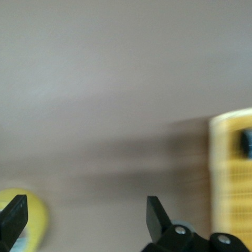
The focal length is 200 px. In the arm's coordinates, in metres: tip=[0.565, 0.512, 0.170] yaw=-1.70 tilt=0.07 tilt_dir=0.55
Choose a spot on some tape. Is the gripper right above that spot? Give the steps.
Tape: pixel (35, 212)
Where the gripper would land: (100, 156)
Error right in the picture ≈ -0.107 m
Error up in the picture ≈ -0.092 m
Picture right, in the arm's axes = (cos(yaw), sin(yaw)) = (cos(-1.70), sin(-1.70)) = (-0.129, -0.992)
Picture up, in the arm's axes = (-sin(yaw), cos(yaw)) = (0.992, -0.129)
Move = error right × picture right + error up × picture up = -0.107 × (-0.129, -0.992) + (-0.092) × (0.992, -0.129) = (-0.077, 0.118) m
Goal = tip + move = (0.565, 0.512) + (-0.077, 0.118) = (0.488, 0.630) m
Distance to move = √((-0.077)² + 0.118²) = 0.141 m
Lined up (within 0.02 m)? 0.141 ≥ 0.02, so no
